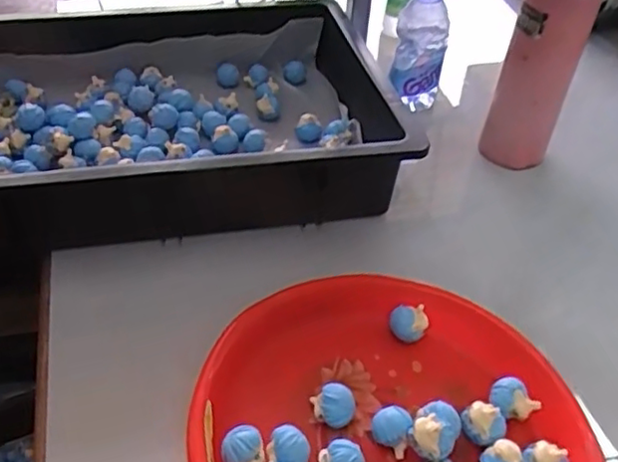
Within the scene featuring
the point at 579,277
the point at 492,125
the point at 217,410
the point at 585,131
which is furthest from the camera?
the point at 585,131

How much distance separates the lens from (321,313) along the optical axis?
0.505 metres

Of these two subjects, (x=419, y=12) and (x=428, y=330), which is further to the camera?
(x=419, y=12)

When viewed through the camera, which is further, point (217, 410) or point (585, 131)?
point (585, 131)

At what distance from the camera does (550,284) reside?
0.575 m

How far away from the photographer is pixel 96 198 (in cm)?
62.9

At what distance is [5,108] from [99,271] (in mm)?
264

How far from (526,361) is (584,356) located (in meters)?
0.076

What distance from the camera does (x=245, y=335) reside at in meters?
0.480

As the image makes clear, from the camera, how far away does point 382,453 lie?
44.6 cm

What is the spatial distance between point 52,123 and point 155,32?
0.542ft

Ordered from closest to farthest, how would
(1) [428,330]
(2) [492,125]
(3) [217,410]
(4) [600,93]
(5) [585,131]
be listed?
(3) [217,410], (1) [428,330], (2) [492,125], (5) [585,131], (4) [600,93]

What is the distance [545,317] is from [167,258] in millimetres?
320

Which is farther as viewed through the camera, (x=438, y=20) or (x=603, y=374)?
(x=438, y=20)

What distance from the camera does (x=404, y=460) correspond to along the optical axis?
44.0 centimetres

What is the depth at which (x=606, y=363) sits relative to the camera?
521mm

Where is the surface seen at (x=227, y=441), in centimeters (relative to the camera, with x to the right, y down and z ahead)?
(-5.3, 13.4, 41.8)

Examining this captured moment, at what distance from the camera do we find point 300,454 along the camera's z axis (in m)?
0.421

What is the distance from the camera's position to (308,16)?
2.399ft

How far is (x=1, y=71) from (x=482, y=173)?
21.06 inches

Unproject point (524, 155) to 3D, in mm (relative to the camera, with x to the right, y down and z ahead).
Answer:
(219, -78, 673)

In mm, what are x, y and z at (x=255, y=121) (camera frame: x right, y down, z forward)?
(-59, -120, 693)

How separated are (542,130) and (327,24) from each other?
26.8 centimetres
